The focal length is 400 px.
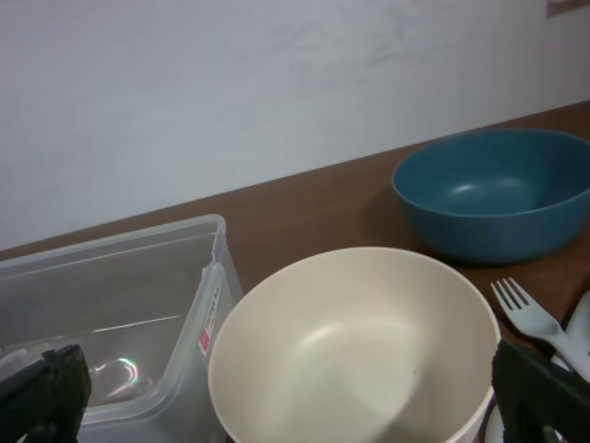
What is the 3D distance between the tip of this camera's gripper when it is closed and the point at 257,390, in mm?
202

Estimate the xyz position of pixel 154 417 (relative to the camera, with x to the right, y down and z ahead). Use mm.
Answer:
(-71, 98, 197)

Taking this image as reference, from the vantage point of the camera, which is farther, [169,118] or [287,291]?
[169,118]

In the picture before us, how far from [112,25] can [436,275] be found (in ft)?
1.759

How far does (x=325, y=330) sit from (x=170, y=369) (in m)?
0.143

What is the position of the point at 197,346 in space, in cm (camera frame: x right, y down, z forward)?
(-5.7, 7.2, 23.0)

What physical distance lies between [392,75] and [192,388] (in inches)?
20.25

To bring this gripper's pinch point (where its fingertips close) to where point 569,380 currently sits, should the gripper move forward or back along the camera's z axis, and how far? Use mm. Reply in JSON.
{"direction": "back", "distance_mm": 20}

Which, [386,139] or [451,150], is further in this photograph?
[386,139]

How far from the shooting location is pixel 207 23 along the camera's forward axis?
544mm

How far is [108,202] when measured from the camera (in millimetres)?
675

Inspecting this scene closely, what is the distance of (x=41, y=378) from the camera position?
0.077 meters

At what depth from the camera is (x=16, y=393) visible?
0.071 meters

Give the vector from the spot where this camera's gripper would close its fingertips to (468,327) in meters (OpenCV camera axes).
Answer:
(0.112, 0.032, 0.157)

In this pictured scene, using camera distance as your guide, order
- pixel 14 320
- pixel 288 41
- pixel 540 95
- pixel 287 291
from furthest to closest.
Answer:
pixel 540 95
pixel 288 41
pixel 14 320
pixel 287 291

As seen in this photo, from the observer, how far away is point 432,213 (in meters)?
0.330

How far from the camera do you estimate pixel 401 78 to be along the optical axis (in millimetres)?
586

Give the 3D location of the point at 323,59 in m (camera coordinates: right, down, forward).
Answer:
(0.041, -0.232, 0.572)

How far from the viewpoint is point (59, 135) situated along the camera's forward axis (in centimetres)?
61.4

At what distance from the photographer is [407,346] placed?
0.963ft

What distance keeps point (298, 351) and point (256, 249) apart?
0.169m

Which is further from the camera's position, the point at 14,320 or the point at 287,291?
the point at 14,320

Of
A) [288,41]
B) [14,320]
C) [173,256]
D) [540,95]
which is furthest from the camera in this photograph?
[540,95]

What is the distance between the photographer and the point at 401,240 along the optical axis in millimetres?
404

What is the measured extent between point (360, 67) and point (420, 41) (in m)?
0.089

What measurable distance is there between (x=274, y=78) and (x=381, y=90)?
0.522 ft

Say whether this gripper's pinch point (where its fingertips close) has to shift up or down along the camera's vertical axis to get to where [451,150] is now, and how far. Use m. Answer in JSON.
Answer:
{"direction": "up", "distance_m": 0.113}
